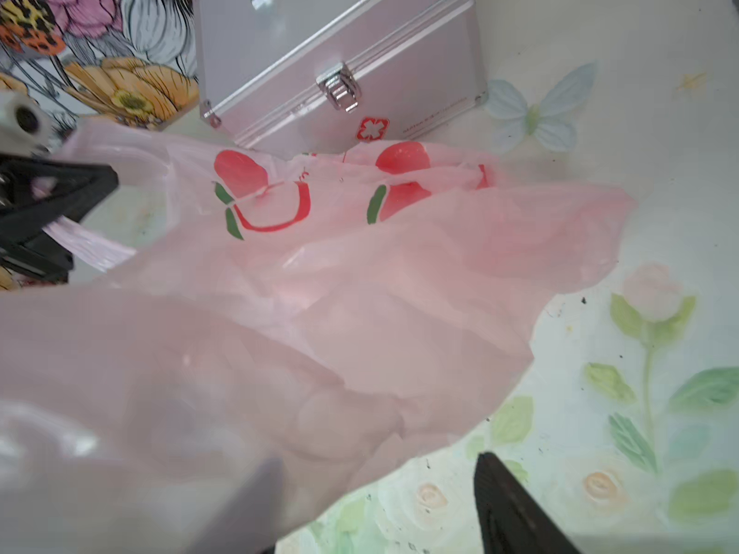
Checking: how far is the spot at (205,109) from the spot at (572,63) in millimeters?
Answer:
It comes to 363 mm.
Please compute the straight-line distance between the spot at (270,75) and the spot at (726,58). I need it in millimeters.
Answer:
My estimate is 389 mm.
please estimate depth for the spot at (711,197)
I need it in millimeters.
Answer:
About 254 mm from the camera.
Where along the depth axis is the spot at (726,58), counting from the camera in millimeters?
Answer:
Estimated at 266 mm.
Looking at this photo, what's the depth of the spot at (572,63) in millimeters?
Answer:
Approximately 320 mm.
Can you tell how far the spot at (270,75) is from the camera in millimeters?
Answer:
277 mm, roughly.
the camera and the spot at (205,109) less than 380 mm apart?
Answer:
yes
